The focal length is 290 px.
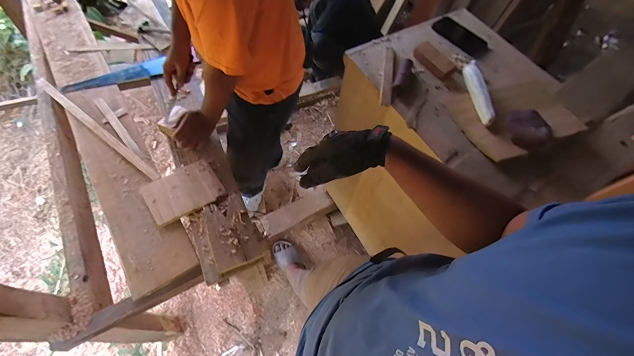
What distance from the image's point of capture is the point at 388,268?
1.487 feet

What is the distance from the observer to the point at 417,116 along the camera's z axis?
0.72 metres

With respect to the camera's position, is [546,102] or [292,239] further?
[292,239]

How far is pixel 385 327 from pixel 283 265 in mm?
1136

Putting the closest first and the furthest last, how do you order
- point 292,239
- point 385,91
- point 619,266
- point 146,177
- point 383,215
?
point 619,266
point 385,91
point 146,177
point 383,215
point 292,239

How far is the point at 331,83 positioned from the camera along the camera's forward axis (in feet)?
6.19

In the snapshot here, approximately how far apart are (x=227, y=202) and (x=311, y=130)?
3.655 feet

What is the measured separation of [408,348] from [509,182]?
19.32 inches

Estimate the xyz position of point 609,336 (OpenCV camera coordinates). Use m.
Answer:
(0.172, 0.094, 0.169)

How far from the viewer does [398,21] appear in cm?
243.9

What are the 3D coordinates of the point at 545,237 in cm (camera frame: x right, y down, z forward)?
(19.9, 5.2, 25.0)

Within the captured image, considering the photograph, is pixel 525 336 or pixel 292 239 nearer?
pixel 525 336

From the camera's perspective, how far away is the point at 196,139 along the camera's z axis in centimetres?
89.5

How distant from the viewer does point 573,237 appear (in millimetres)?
229

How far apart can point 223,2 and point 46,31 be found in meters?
1.05

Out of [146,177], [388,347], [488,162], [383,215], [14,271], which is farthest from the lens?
[14,271]

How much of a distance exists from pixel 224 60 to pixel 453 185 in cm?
55.3

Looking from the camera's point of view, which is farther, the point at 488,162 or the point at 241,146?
the point at 241,146

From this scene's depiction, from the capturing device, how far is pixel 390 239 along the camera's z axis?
3.381 feet

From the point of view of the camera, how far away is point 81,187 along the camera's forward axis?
90.1 cm

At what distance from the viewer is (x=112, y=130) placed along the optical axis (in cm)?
91.9

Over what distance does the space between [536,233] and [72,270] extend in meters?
0.96

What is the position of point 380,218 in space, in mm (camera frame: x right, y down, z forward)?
(235, 151, 1064)
